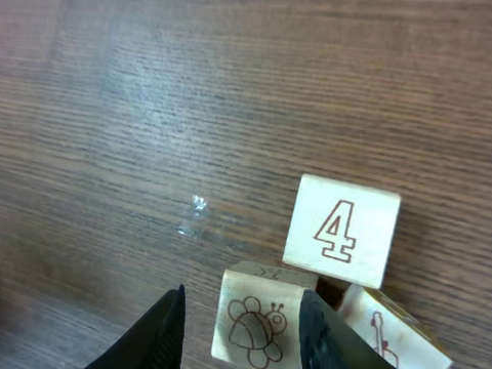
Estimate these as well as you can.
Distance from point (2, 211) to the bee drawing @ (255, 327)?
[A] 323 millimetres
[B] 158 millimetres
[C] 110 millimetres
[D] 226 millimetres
[B] 158 millimetres
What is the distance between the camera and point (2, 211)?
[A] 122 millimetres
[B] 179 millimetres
[B] 179 millimetres
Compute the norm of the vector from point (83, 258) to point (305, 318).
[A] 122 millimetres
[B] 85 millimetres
[A] 122 millimetres
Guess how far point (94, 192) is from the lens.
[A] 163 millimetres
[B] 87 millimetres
[A] 163 millimetres
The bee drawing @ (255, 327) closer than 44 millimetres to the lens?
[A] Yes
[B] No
[B] No
